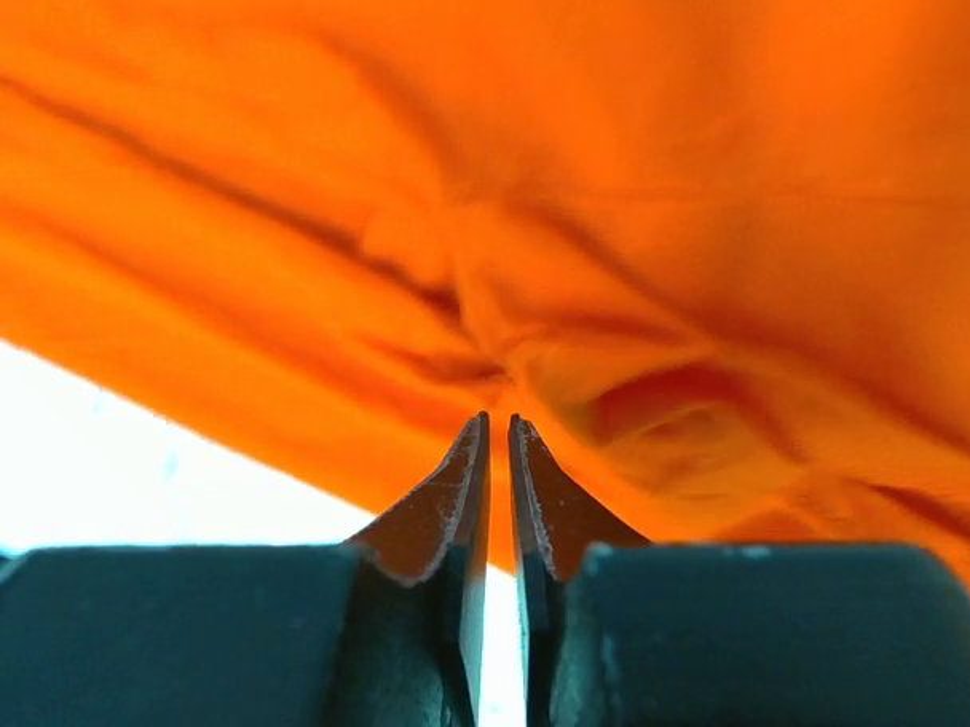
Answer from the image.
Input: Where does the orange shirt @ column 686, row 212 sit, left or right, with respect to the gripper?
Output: Right
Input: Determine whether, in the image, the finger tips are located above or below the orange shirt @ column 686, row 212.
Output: Below
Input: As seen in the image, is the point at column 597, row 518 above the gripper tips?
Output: No
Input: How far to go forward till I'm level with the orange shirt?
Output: Roughly 4.7 centimeters
